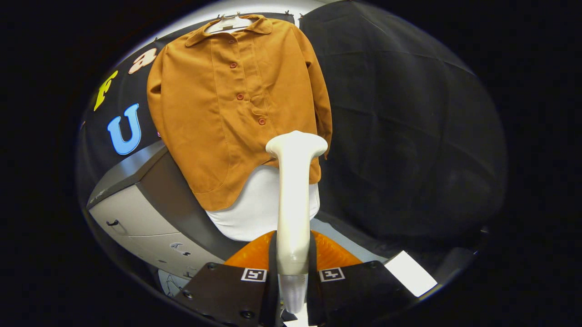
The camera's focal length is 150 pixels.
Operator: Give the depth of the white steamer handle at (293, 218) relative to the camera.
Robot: The white steamer handle at (293, 218) has a depth from the camera of 12.3 centimeters.
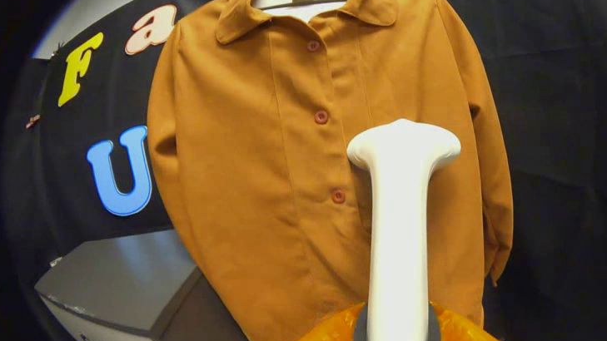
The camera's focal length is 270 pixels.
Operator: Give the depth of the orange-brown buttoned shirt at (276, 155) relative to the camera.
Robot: The orange-brown buttoned shirt at (276, 155) has a depth from the camera of 30.5 centimeters.
